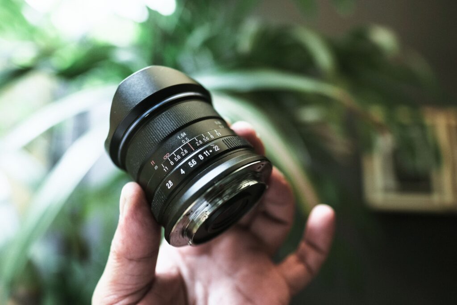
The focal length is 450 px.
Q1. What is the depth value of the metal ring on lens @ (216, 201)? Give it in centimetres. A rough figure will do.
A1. About 20 centimetres

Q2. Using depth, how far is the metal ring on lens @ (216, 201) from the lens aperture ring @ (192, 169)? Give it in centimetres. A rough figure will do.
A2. About 2 centimetres

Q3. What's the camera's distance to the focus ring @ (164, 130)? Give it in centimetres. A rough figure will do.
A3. About 21 centimetres

